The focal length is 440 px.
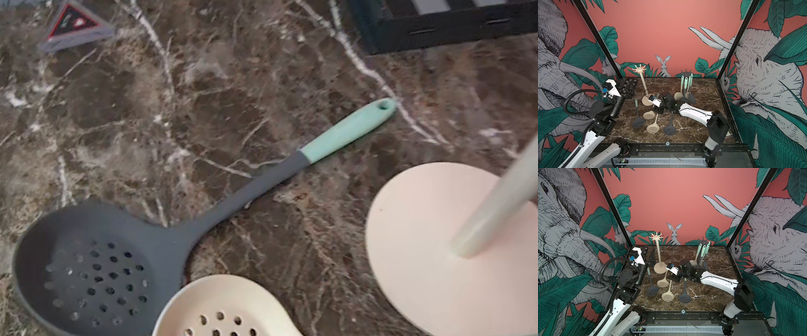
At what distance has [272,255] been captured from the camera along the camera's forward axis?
0.32m

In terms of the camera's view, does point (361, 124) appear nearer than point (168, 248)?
No

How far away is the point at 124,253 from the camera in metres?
0.30

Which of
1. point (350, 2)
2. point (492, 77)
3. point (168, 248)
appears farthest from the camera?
point (350, 2)

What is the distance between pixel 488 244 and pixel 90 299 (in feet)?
0.91

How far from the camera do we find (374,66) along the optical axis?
0.42m

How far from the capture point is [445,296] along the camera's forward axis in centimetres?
29.7

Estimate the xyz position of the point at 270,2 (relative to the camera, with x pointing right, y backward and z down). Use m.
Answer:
(0.001, -0.473, -0.159)

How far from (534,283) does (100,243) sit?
0.30 m

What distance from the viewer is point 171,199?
34.0cm

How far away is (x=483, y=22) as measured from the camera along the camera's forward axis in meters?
0.43

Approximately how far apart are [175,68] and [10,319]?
242mm

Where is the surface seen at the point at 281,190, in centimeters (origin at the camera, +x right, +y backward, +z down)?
(1.0, -34.7, 1.8)

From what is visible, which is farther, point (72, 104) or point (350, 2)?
point (350, 2)

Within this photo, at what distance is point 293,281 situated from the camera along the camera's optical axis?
0.30 meters

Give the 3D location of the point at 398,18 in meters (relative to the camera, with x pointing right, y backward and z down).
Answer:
(0.115, -0.405, -0.122)

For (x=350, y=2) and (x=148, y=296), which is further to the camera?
(x=350, y=2)

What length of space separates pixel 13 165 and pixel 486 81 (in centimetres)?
42.0

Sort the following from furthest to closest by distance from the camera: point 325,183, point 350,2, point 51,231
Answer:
point 350,2 → point 325,183 → point 51,231

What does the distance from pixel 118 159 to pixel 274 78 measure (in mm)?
158

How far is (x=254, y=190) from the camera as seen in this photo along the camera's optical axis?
1.083 ft

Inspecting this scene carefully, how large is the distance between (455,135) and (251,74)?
0.19 m

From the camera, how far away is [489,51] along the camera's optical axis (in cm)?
43.7
